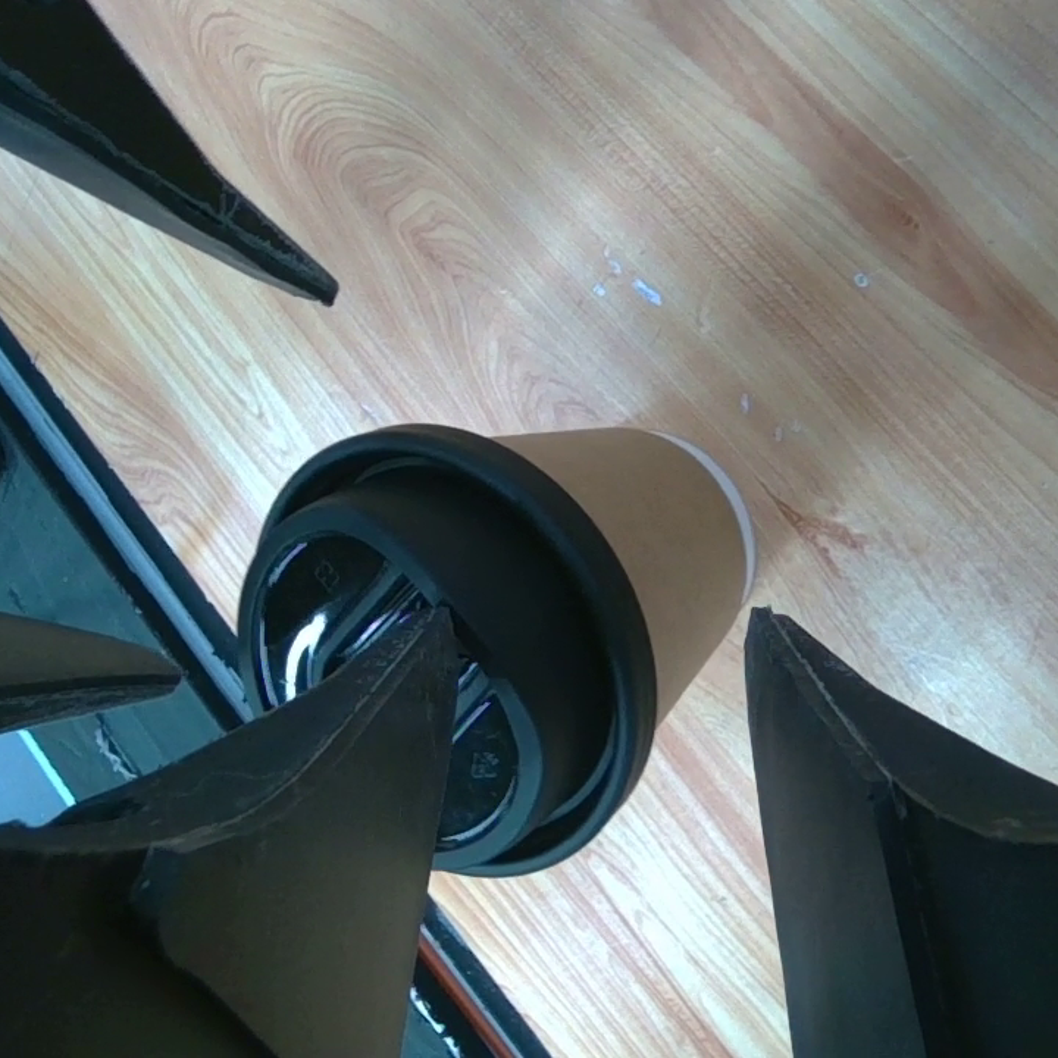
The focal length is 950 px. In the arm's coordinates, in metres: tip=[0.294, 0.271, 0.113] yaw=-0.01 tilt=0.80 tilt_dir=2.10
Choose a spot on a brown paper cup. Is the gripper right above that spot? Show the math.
Brown paper cup: at (642, 529)
Spot straight below the gripper: (622, 617)
Offset right in the image ≈ -0.006 m (as if seen from straight overhead; perspective puts the point's pixel right of the landing spot)
Offset up in the image ≈ 0.010 m
Image right, in the arm's axes = (cos(yaw), sin(yaw)) = (cos(-0.01), sin(-0.01)) = (1.000, -0.010)
Image up, in the arm's axes = (-sin(yaw), cos(yaw)) = (0.010, 1.000)
Move = offset right * image right + offset up * image up = -0.006 * (1.000, -0.010) + 0.010 * (0.010, 1.000) = (-0.006, 0.010) m
New position = tip + move = (0.294, 0.271) + (-0.006, 0.010) = (0.288, 0.281) m
Distance to move = sqrt((-0.006)^2 + 0.010^2) = 0.012 m
Lined up (within 0.02 m)? 0.012 < 0.02, so yes
